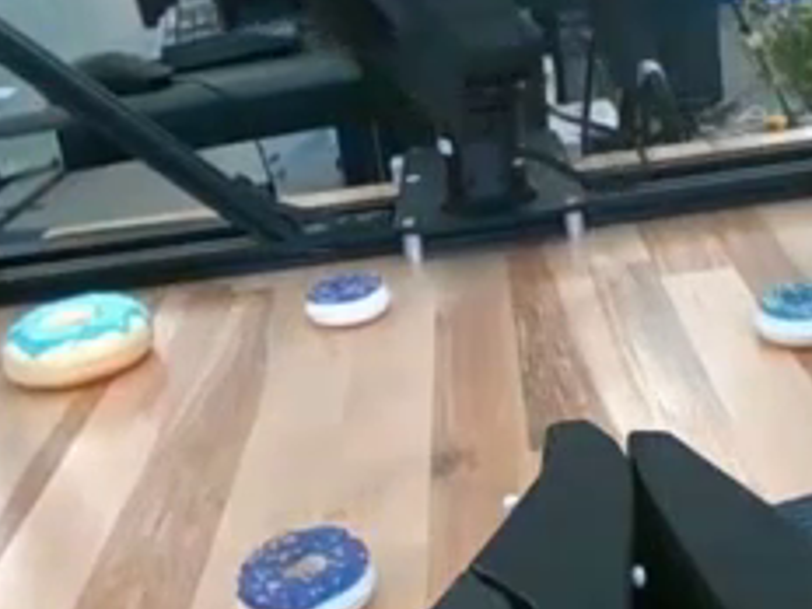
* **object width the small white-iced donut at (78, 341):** 8.0 centimeters
